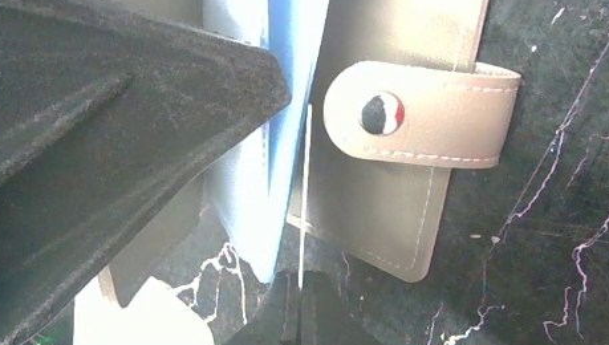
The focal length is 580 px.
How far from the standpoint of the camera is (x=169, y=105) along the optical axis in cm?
10.7

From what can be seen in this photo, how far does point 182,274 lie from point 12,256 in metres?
0.142

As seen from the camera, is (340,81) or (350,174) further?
(350,174)

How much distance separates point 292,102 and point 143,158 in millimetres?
37

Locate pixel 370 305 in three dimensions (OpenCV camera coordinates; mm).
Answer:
(21, 42, 180)

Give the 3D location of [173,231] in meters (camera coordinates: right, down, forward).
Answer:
(-0.040, 0.018, 0.173)

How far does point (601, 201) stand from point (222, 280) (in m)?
0.143

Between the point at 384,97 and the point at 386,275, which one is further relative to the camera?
the point at 386,275

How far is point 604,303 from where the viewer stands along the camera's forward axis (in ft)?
0.439

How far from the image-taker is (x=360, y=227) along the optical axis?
175 mm

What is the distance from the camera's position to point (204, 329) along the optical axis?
237 millimetres

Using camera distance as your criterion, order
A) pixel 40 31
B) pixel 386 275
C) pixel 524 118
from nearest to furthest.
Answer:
1. pixel 40 31
2. pixel 524 118
3. pixel 386 275

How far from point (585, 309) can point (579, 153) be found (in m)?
0.039

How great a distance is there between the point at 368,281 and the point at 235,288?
0.064 metres

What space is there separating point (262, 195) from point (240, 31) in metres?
0.038

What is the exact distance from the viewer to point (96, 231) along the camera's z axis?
106 millimetres

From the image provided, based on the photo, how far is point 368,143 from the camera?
14.0 centimetres

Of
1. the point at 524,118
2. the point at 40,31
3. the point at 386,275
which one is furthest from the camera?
the point at 386,275

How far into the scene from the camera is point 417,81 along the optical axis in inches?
5.30

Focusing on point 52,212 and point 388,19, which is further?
point 388,19

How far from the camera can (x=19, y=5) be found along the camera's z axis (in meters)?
0.085

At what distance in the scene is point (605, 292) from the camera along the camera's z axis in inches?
5.24

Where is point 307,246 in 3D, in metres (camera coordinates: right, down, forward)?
(0.001, 0.025, 0.191)
